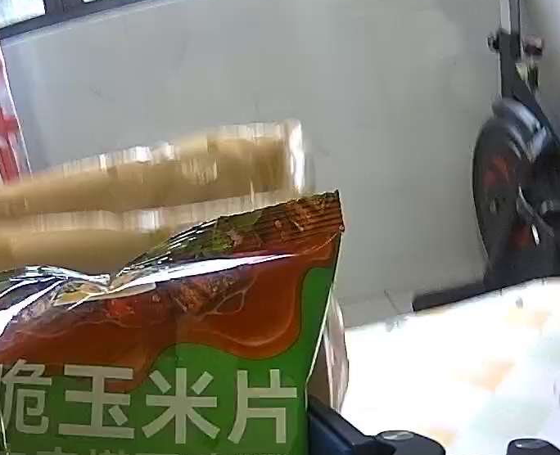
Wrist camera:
What's the z-distance of the green bag at (155, 369) from the camera? (Unit: m) Digits only.
0.10
Point (512, 159) is how far from the camera? (Unit: m) Digits only.
1.40
Order point (449, 236) and point (279, 360) by distance to the camera: which is closest?
point (279, 360)
If I'm looking through this camera, how far away is point (389, 145)? (Unit: m) Digits only.
1.78
Between point (183, 166) and point (420, 189), what's closest to the camera?
point (183, 166)
What's the distance to point (323, 105) from the camera position? (Unit: m) Digits only.
1.73
